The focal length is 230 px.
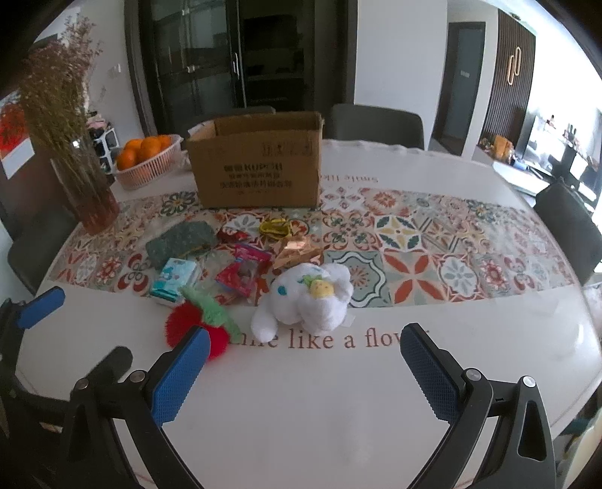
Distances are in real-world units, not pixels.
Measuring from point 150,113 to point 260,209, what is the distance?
1714 millimetres

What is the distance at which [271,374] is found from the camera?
238mm

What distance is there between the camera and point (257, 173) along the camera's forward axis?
0.37 metres

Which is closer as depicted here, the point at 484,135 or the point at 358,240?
the point at 358,240

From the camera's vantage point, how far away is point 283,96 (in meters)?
2.62

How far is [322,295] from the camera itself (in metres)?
0.23

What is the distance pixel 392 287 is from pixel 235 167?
1.038 feet

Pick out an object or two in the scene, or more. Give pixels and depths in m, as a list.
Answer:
- white plush toy (307, 297): 0.238 m
- open cardboard box (258, 169): 0.365 m

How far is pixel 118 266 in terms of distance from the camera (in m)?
0.34

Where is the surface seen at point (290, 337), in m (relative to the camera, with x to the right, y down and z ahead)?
(-0.017, 0.095, 0.268)

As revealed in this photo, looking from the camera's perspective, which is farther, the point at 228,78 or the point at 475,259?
the point at 228,78

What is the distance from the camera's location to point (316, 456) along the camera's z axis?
6.93 inches

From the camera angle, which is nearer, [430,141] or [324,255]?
[324,255]

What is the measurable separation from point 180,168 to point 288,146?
0.39 meters

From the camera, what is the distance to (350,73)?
3.490 ft

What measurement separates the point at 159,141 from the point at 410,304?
0.78 m

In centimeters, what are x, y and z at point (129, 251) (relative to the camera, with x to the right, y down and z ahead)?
(-34.9, -1.5, 36.9)

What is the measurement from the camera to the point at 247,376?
0.775 ft
